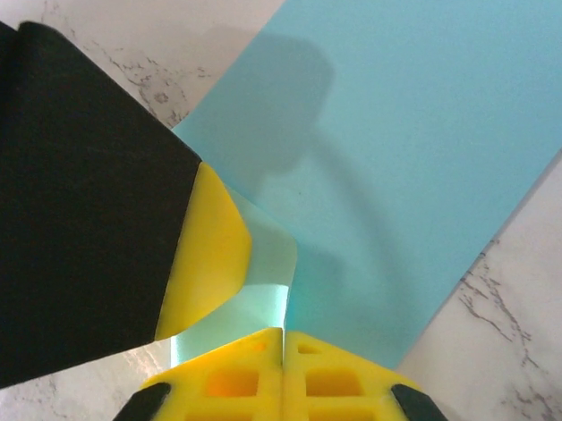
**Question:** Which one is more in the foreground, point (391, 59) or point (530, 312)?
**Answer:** point (530, 312)

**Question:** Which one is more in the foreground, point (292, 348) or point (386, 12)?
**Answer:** point (292, 348)

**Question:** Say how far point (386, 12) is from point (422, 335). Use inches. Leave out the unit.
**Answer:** 4.0

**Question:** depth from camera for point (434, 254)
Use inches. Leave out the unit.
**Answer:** 3.7

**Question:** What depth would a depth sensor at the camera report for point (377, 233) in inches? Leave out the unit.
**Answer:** 3.9

